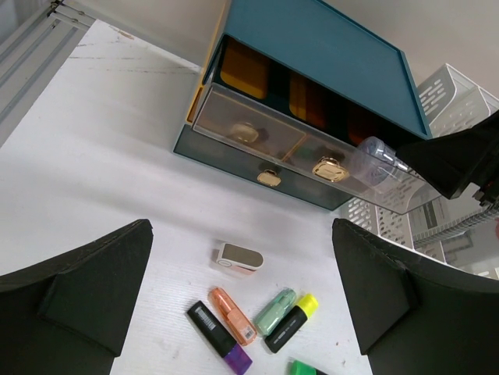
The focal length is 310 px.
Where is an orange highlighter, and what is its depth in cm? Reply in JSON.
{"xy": [232, 315], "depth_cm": 40.8}
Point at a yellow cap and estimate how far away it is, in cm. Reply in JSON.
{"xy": [308, 304], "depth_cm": 46.5}
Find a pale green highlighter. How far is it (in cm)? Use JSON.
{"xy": [274, 311], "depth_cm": 43.8}
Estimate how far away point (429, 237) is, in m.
0.565
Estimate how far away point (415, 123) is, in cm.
43.6
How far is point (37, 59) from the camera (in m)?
0.488
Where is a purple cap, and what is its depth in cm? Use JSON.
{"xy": [237, 359], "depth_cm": 38.1}
